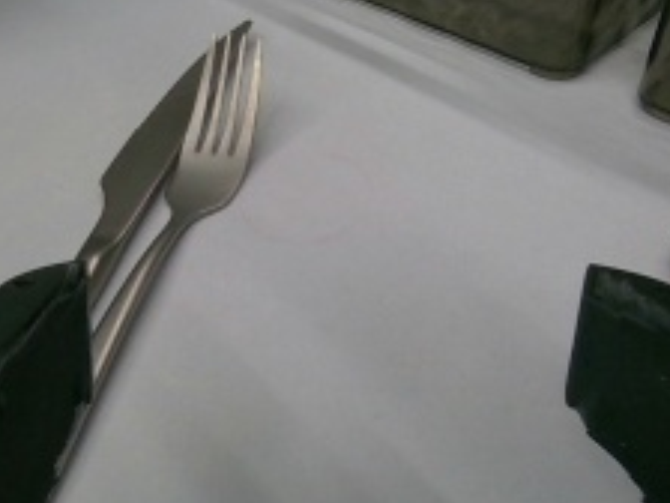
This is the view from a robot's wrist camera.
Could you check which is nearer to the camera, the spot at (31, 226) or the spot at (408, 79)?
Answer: the spot at (31, 226)
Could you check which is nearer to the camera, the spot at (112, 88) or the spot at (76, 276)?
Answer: the spot at (76, 276)
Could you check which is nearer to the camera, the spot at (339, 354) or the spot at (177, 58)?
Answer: the spot at (339, 354)
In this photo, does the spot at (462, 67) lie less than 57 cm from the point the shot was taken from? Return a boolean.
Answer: true
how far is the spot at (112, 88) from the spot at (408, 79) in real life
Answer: about 11.2 cm
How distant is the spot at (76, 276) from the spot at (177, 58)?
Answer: about 18.7 cm
